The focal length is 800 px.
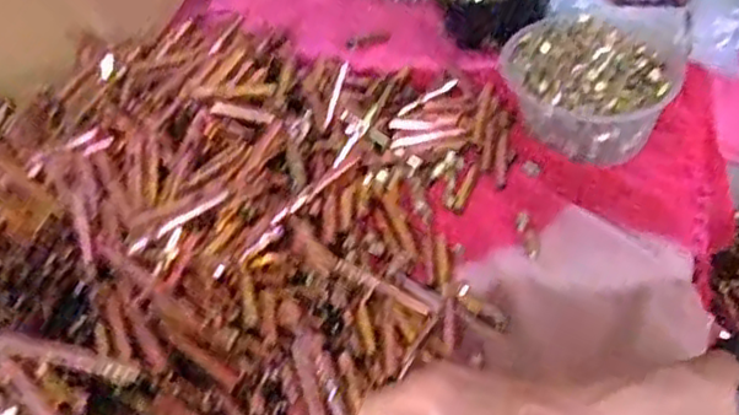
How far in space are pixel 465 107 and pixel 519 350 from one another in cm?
29.9

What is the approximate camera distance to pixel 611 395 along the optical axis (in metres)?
0.370

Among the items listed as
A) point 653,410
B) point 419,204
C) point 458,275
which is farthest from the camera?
point 419,204

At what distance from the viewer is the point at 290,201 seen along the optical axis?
0.715 meters

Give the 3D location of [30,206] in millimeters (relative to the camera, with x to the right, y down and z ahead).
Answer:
(-241, 2, 634)

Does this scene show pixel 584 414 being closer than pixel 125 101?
Yes

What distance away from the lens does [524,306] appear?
0.615m

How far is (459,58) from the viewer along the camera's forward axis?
0.897 m

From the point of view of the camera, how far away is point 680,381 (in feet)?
1.205

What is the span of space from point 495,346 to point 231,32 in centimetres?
39.4

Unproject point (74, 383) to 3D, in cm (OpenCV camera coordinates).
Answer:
(-18.6, 11.5, 54.5)

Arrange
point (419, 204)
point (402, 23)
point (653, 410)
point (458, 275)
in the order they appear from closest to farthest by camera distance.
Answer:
point (653, 410) → point (458, 275) → point (419, 204) → point (402, 23)

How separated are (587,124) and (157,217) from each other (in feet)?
1.185

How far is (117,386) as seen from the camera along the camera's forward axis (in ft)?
1.815

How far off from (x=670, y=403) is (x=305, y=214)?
408mm

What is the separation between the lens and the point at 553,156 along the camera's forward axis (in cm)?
74.7

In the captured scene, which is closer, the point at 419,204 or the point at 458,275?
the point at 458,275

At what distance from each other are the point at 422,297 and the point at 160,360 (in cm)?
20.2

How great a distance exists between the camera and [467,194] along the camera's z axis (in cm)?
72.8

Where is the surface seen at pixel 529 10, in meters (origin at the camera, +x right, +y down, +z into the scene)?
(0.175, -0.211, 0.871)

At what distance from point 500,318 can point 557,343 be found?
0.050m

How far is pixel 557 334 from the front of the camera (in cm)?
61.1
